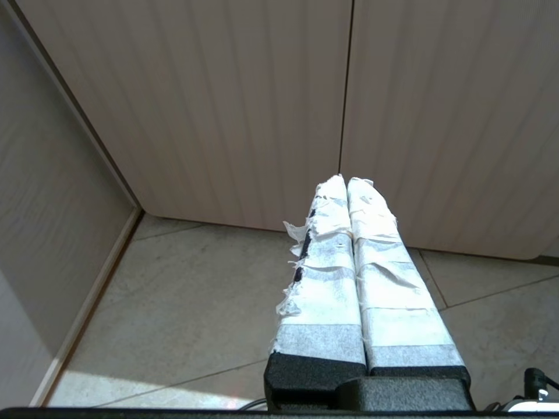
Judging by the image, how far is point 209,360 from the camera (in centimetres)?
72.4

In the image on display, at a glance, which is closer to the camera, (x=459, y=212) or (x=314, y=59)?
(x=314, y=59)

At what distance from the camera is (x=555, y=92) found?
44.0cm

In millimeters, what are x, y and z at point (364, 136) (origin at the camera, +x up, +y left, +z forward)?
(109, -127, 566)

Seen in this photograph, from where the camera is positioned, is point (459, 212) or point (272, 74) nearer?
point (272, 74)

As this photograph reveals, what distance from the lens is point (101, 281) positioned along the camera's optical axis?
817 millimetres

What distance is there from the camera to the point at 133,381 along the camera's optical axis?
71.3cm

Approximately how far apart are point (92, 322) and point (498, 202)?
2.617ft

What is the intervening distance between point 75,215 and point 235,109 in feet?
1.237

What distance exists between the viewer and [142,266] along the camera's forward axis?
861mm

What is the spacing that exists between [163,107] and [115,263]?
1.360ft

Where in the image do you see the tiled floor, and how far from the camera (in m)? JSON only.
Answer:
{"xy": [203, 303], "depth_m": 0.796}

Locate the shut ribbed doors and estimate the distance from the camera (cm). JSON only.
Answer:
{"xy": [232, 105], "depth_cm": 56.8}

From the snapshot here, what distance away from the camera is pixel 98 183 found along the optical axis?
2.550 ft

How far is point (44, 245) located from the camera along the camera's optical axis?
2.189 ft

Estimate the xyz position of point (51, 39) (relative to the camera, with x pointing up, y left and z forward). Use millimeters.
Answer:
(225, 300, 537)

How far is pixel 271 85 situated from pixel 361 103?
0.126m

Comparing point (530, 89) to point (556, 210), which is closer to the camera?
point (530, 89)

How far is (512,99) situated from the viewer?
1.510 ft
